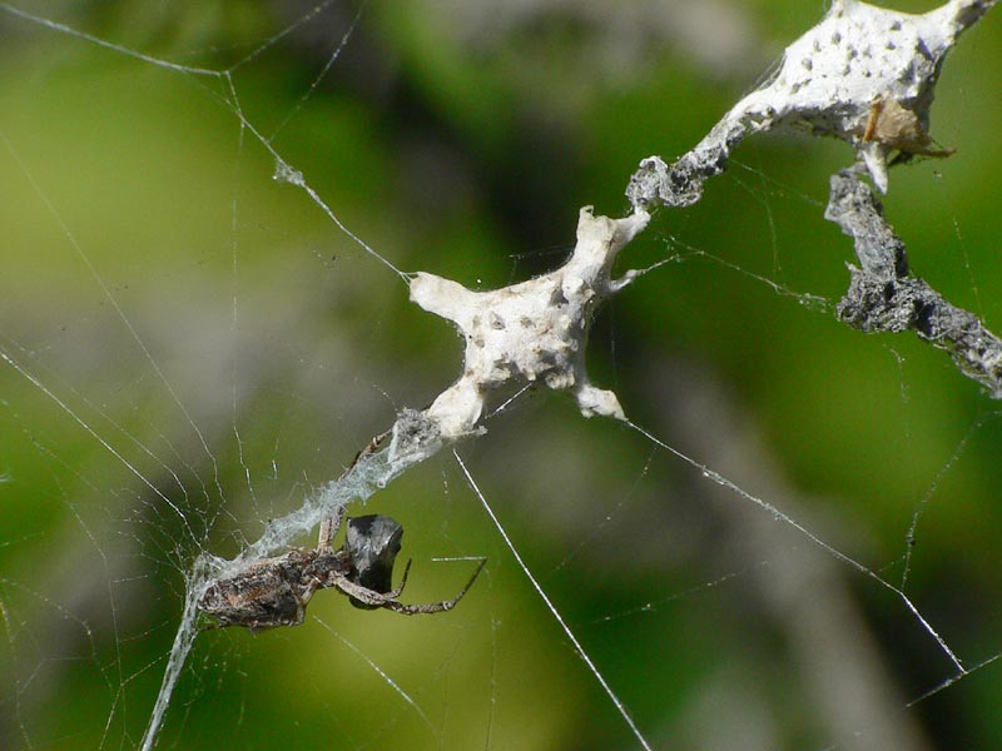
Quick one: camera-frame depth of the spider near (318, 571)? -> The spider near (318, 571) appears at a camera distance of 65 millimetres.
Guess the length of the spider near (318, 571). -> The actual length of the spider near (318, 571) is close to 16 millimetres.
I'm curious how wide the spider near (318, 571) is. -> The real-world width of the spider near (318, 571) is close to 5 millimetres.
